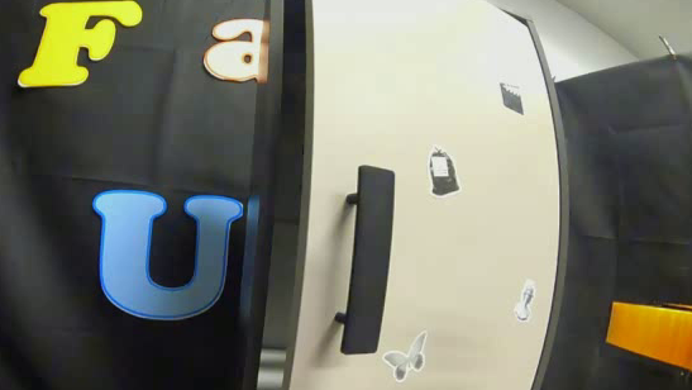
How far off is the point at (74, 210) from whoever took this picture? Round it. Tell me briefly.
It's about 0.70 m away.

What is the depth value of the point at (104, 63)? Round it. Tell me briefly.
Roughly 0.78 m from the viewpoint.

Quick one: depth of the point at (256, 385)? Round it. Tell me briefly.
I'd say 0.34 m.

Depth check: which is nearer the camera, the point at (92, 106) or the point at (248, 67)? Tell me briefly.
I'd say the point at (92, 106).

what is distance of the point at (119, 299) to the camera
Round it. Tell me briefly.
Approximately 0.70 m.

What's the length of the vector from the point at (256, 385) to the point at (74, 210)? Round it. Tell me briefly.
Best guess: 0.62 m.

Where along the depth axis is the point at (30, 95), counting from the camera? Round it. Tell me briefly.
0.70 m.

